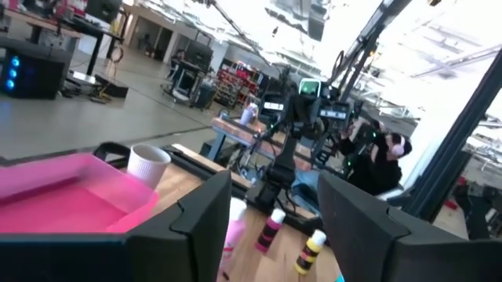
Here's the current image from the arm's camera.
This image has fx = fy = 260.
Query: How much up or down, in end-effector terms, separates the jaws' aim from the white cap at 238,204?
[A] up by 0.160 m
[B] down by 0.160 m
Result: [B]
Query: Report the horizontal and vertical correction that brings the gripper in line with the pink bottle at 236,228.
[A] left by 0.034 m and down by 0.188 m
[B] left by 0.034 m and up by 0.188 m
[C] right by 0.034 m and down by 0.188 m
[D] right by 0.034 m and up by 0.188 m
Result: [A]
Query: Is the gripper going to be short of the pink bottle at 236,228 even after moving 0.12 m in the direction it points?
[A] No
[B] Yes
Result: [B]
Query: The white cap at 238,204: how far in front of the fingers, along the direction the hand points?
[A] 0.345 m
[B] 0.230 m
Result: [B]
